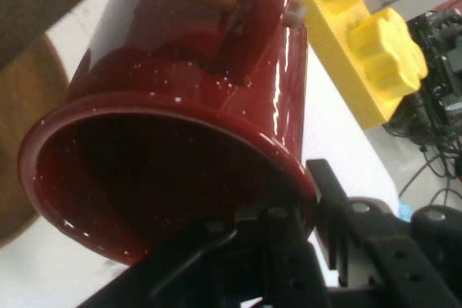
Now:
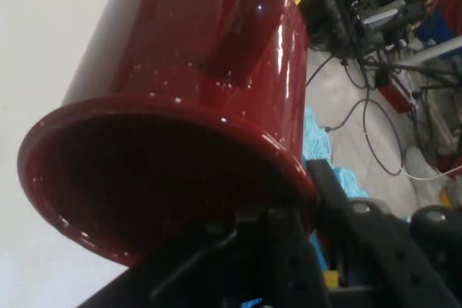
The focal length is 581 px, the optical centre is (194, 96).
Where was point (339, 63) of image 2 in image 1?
[417, 148]
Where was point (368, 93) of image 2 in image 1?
[448, 182]
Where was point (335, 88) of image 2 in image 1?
[411, 172]
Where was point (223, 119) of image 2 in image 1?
moved
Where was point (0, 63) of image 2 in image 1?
hidden
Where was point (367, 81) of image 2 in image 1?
[447, 169]
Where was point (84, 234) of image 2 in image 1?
moved
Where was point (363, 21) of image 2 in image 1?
[445, 107]
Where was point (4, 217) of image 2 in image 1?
out of view
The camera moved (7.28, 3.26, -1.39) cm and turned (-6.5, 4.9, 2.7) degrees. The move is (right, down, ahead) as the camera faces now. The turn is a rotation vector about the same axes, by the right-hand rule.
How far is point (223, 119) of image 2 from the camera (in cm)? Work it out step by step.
Same point in image 1: it moved, so can't triangulate
Depth ≈ 14.3 cm
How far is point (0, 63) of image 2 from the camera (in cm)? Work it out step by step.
Same point in image 1: hidden, so can't triangulate
Depth ≈ 36.4 cm
